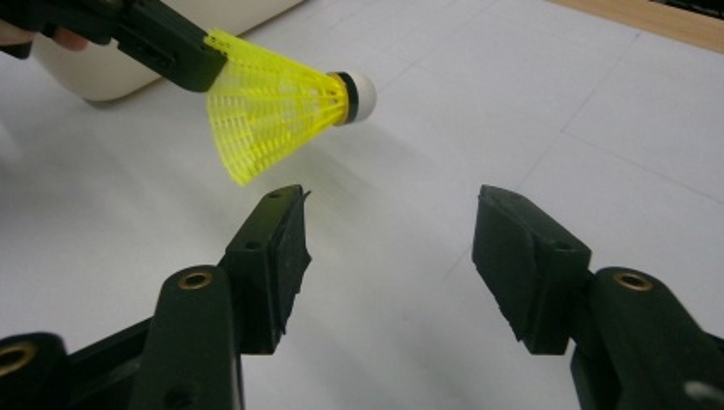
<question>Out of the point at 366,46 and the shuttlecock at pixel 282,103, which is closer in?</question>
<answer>shuttlecock at pixel 282,103</answer>
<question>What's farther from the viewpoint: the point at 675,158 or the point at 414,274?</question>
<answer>point at 675,158</answer>
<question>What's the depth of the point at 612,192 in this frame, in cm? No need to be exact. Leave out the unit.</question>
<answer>21</answer>
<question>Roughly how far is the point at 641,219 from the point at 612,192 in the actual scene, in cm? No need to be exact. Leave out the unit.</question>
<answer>2</answer>
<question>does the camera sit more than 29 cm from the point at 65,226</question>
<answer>no</answer>
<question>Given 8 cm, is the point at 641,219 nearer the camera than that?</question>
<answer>no</answer>
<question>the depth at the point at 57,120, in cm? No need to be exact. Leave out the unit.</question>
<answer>27</answer>
